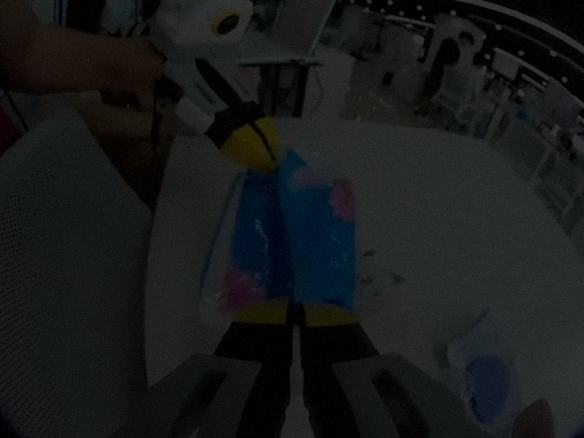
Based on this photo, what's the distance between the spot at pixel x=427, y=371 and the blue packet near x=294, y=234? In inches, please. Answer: 9.0 inches
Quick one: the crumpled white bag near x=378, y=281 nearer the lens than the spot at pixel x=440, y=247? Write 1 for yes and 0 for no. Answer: 1
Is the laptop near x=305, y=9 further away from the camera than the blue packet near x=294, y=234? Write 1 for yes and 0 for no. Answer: 1
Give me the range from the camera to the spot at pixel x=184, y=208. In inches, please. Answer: 12.1 inches
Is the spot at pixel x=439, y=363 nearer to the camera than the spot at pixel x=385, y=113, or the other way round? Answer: the spot at pixel x=439, y=363
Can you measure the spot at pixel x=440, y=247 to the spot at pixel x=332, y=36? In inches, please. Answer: 199.7 inches
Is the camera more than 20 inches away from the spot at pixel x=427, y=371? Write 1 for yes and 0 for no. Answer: 0
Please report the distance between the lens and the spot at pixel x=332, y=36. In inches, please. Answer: 145.8 inches
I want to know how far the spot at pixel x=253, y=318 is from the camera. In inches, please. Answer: 3.7 inches
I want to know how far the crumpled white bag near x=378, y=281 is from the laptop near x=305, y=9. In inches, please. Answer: 27.7 inches
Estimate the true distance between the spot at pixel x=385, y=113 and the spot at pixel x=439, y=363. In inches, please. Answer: 128.5 inches
